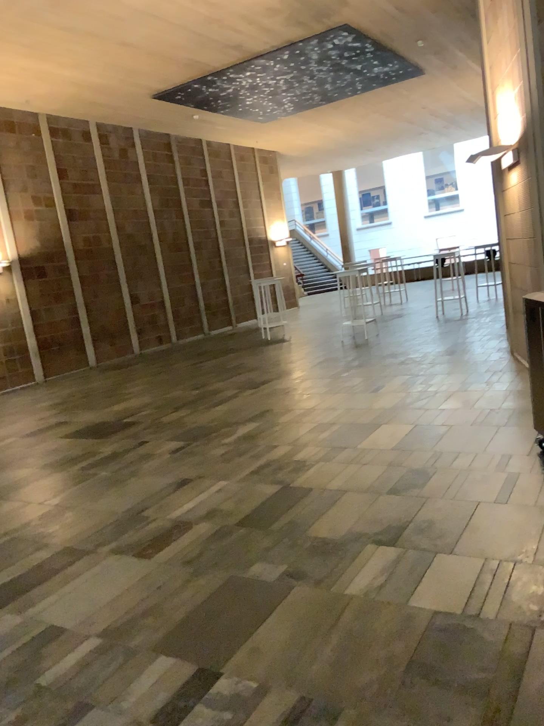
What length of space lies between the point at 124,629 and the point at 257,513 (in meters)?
1.18

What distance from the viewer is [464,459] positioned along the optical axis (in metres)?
3.93

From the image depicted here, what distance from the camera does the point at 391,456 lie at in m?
4.20

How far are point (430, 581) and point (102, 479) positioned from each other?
2849mm

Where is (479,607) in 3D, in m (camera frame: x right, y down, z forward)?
(0.81, 0.96, 2.36)

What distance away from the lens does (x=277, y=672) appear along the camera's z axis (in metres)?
2.16

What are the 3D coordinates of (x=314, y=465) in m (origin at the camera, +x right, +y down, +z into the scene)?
(0.29, 0.74, 4.28)

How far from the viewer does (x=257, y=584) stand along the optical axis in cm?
278

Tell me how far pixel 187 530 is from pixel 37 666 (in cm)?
118

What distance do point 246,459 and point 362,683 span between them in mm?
2666

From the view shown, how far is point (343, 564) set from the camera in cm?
284

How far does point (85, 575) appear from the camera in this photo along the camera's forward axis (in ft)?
10.2

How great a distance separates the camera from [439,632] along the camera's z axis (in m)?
2.24

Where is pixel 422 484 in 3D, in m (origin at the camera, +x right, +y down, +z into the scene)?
(0.90, 0.75, 3.63)

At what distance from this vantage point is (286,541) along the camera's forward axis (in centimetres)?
316

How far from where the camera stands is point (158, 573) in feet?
9.92

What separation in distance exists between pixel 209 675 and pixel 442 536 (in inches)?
53.0
